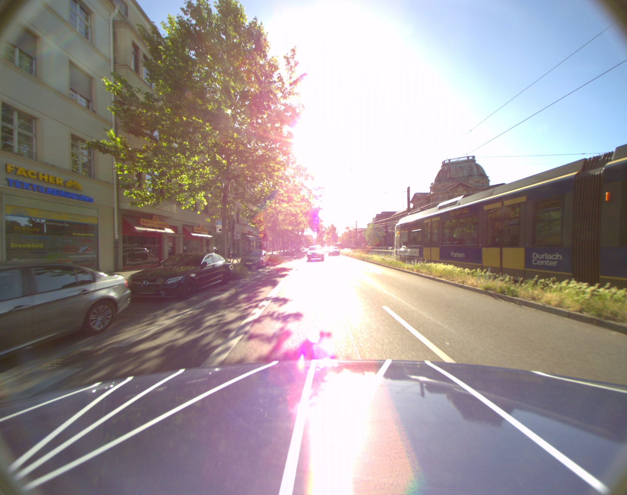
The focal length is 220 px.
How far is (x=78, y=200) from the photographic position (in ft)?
34.4

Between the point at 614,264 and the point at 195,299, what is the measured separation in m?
10.6

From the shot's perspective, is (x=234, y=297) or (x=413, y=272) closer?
(x=234, y=297)

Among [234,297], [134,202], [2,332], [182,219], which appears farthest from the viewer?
[182,219]

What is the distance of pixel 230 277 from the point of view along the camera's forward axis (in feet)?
34.0

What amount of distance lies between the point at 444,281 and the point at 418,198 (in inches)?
2976

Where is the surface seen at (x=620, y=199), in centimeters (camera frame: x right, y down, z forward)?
(826, -137, 596)

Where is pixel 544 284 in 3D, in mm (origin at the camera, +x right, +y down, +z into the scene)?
(5631, 841, 5394)

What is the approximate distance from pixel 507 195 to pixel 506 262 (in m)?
2.05

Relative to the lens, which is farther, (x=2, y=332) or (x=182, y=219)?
(x=182, y=219)

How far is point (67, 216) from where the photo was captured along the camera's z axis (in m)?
10.0

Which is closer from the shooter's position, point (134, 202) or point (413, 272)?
point (413, 272)

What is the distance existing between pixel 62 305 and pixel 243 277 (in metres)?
8.47

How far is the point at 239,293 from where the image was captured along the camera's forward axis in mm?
8480

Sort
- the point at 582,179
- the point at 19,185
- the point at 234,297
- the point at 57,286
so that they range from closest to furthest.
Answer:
1. the point at 57,286
2. the point at 582,179
3. the point at 234,297
4. the point at 19,185

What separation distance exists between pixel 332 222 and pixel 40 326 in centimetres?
6749

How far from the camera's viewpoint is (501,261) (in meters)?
6.97

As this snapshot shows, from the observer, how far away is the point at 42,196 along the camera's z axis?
29.8ft

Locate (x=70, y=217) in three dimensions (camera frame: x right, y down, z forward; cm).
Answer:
(-1125, -150, 1014)

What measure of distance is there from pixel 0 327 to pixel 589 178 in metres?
10.5

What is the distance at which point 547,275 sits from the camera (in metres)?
5.65

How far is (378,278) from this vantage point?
1025cm

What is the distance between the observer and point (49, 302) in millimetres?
3489
